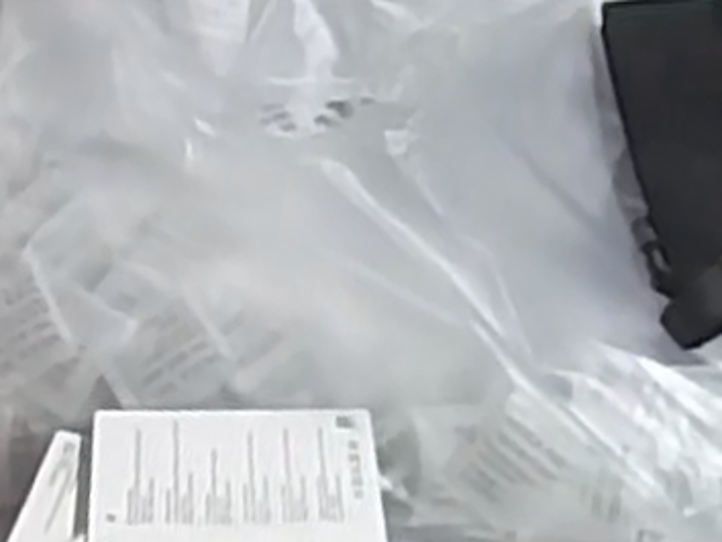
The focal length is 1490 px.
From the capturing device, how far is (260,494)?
1.533ft

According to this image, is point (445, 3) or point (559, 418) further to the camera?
point (445, 3)

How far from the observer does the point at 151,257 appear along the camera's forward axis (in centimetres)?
52.1

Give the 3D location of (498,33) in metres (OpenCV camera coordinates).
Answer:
(0.061, -0.105, 0.652)

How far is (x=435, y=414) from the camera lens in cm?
50.1

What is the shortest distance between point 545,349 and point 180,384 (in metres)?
0.126

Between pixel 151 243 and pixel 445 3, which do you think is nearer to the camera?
pixel 151 243

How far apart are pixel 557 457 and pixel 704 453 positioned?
0.056 meters

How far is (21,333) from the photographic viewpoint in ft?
1.641

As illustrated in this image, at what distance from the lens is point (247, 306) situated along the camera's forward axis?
20.06 inches

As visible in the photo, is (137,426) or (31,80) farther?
(31,80)

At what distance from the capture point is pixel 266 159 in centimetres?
53.1

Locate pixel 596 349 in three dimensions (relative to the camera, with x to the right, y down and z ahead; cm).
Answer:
(8.4, 2.8, 53.4)

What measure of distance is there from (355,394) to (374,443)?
0.72 inches

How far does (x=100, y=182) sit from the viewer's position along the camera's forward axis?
0.529 meters

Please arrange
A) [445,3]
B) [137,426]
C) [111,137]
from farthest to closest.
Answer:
[445,3]
[111,137]
[137,426]

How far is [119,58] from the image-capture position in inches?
22.78

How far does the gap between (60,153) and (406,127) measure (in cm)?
12.6

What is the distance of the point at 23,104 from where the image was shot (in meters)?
0.555

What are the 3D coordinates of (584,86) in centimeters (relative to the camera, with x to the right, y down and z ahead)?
(10.1, -8.4, 67.1)

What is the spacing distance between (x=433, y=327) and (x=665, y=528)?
0.341ft

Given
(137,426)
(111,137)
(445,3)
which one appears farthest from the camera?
(445,3)

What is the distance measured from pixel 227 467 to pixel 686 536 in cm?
15.9
